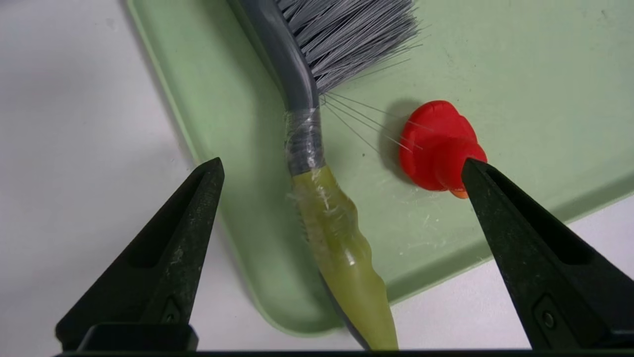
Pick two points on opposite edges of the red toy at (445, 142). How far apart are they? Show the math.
Actual span ≈ 4.5 cm
Edges: (421, 187), (461, 115)
Span in the image = sqrt((461 - 421)^2 + (187 - 115)^2) = 82 px
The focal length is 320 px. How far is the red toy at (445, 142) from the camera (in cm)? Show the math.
Distance = focal length * actual span / span in the image = 320 * 4.5 / 82 = 17.6 cm
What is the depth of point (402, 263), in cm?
19.7
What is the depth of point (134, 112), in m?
0.17
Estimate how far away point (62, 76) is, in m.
0.17
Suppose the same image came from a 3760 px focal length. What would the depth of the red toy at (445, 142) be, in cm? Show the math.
Distance = focal length * actual span / span in the image = 3760 * 4.5 / 82 = 206.3 cm
